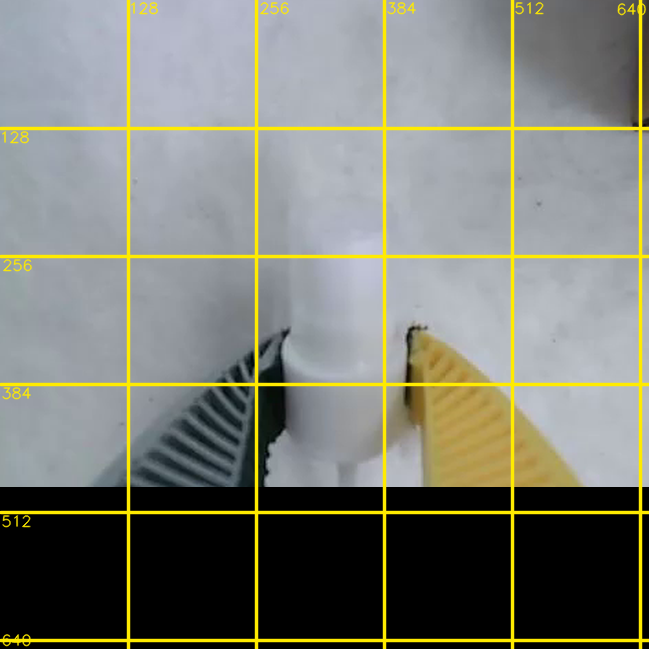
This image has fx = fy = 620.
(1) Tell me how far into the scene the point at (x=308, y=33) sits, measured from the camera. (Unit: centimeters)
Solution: 15.7 centimeters
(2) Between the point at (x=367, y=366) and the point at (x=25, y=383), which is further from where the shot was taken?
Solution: The point at (x=25, y=383)
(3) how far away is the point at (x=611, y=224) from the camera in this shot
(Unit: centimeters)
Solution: 14.5 centimeters
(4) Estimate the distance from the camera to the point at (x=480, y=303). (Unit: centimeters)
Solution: 14.6 centimeters
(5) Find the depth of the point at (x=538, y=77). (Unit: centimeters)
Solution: 14.8 centimeters
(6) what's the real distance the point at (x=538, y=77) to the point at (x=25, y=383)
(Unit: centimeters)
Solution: 15.1 centimeters
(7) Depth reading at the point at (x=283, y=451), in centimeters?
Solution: 15.3 centimeters
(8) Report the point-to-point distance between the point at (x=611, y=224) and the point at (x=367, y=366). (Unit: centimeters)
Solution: 7.1 centimeters
